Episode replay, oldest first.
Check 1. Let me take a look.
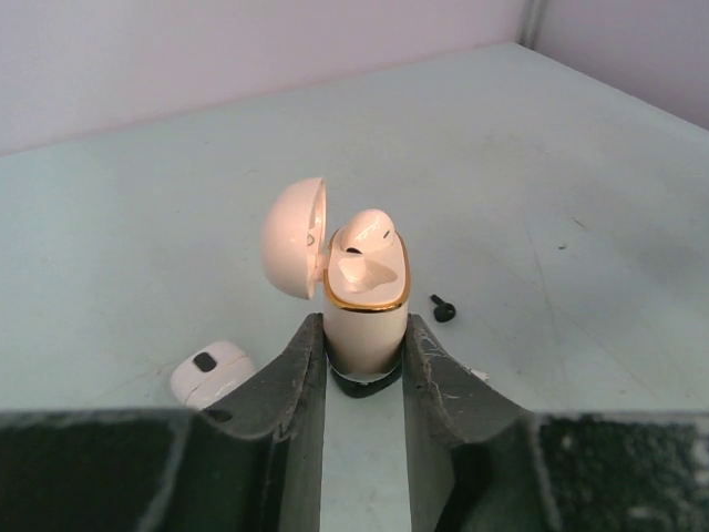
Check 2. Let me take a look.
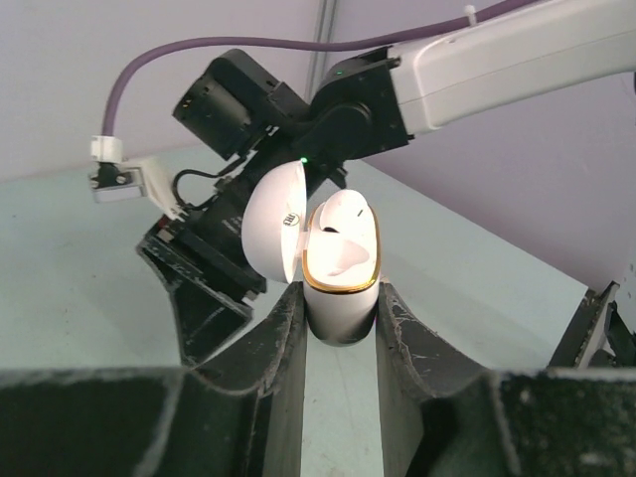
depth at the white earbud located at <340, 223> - 0.135 m
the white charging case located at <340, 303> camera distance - 0.116 m
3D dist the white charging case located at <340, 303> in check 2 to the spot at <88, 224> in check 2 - 0.566 m
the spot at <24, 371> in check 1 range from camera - 0.360 m
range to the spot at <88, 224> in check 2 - 0.590 m
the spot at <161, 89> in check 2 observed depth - 0.738 m
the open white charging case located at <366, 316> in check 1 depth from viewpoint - 0.113 m
